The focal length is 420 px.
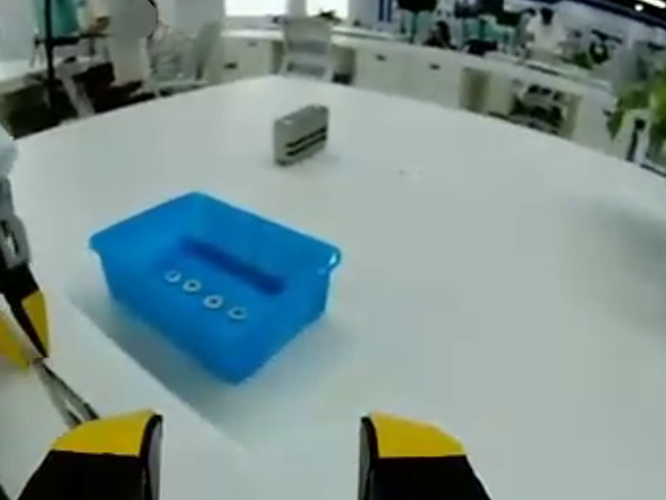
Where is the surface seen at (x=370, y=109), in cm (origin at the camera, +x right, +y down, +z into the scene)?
(9.5, -32.4, 93.7)

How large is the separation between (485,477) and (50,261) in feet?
1.320

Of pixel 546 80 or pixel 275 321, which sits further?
pixel 546 80

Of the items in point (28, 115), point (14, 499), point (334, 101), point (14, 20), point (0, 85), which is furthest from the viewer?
point (14, 20)

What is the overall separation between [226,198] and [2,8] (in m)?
4.402

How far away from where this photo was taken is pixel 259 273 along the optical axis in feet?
1.146

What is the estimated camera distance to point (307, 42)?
9.330 feet

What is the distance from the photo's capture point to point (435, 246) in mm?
434

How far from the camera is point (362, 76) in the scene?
273.3cm

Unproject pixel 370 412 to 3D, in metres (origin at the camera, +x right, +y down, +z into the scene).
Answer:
(0.027, 0.103, 0.253)

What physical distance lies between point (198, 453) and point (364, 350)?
13.8 cm

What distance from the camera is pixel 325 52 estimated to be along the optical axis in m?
2.818

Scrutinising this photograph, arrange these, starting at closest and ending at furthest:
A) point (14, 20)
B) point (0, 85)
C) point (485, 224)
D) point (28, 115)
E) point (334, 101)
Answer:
point (485, 224), point (334, 101), point (0, 85), point (28, 115), point (14, 20)

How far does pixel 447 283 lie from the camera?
1.244ft

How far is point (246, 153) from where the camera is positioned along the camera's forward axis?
62.2 cm

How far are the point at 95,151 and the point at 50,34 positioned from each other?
1406 millimetres

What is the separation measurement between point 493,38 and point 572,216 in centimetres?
523.7

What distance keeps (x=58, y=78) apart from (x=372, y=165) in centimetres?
200.4

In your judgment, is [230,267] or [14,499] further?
[230,267]

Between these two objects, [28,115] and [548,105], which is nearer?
[28,115]

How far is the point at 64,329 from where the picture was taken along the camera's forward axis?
0.269 meters

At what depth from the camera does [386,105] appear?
0.991m

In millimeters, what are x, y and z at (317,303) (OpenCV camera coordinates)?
(-11, 39, 307)
